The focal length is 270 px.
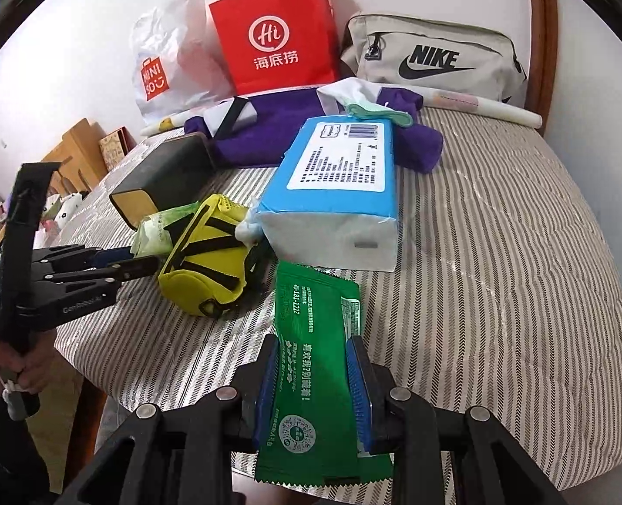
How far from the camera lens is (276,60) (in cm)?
45.1

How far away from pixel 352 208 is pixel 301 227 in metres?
0.035

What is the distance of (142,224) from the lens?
23.8cm

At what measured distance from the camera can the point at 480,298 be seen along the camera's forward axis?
165mm

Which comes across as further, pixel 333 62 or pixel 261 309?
pixel 333 62

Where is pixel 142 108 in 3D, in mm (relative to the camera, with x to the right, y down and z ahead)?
(-430, -380, 517)

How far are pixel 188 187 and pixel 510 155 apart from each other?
42.8 cm

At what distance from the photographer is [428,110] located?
0.390 metres

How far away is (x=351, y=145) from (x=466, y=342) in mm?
169

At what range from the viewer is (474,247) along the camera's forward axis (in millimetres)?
193

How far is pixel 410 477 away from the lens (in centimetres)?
4.0

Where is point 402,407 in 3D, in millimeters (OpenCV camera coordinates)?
(27, 45, 66)

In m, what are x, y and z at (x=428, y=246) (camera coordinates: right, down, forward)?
(0.095, -0.006, 0.201)

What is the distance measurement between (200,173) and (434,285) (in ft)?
0.931

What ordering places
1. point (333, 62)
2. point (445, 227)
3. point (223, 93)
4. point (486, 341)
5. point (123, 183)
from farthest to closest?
point (223, 93) → point (333, 62) → point (123, 183) → point (445, 227) → point (486, 341)

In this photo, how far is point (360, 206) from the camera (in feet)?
0.505

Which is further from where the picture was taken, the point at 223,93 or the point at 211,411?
the point at 223,93

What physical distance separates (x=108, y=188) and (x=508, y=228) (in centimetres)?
64.6

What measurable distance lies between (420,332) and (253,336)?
11.3 centimetres

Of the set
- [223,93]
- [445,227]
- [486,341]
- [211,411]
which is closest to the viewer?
[211,411]

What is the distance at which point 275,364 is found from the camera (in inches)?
3.64

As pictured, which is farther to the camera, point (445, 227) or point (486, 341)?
point (445, 227)

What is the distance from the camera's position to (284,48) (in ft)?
1.399
